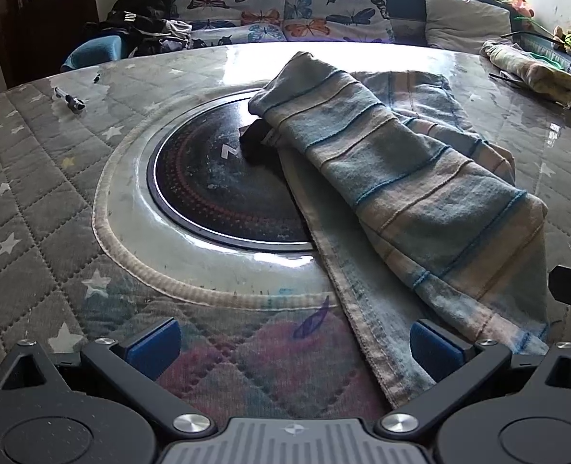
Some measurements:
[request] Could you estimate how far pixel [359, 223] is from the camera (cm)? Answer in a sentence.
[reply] The distance from the camera to pixel [359, 223] is 22.7 cm.
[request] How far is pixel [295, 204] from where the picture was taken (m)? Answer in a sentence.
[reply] In camera coordinates, pixel [295, 204] has a depth of 0.250 m.
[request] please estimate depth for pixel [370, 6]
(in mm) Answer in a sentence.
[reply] From where the picture was taken, pixel [370, 6] is about 1616 mm away.
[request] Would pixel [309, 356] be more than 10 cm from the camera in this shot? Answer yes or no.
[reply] yes
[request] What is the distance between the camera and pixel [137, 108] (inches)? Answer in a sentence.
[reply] The distance from the camera to pixel [137, 108] is 14.8 in.
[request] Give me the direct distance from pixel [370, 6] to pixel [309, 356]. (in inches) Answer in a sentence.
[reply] The distance separating pixel [370, 6] and pixel [309, 356] is roughly 78.2 in.
